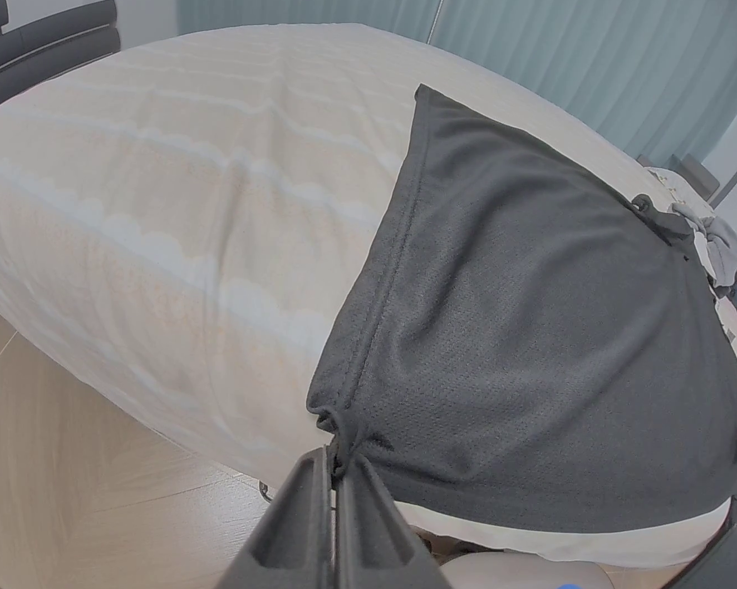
From where the picture was taken, the surface at <134, 424> is about fifteen inches away.
From the look of it, the surface at <473, 221> is seven inches from the camera.
The distance from the surface at <268, 169> to the surface at <134, 424> is twenty inches.
Looking through the camera, the surface at <404, 127> is about ten inches away.
Seen from the camera, the surface at <365, 367> lies at a depth of four inches.
The distance from the camera to the surface at <268, 169> is six inches.
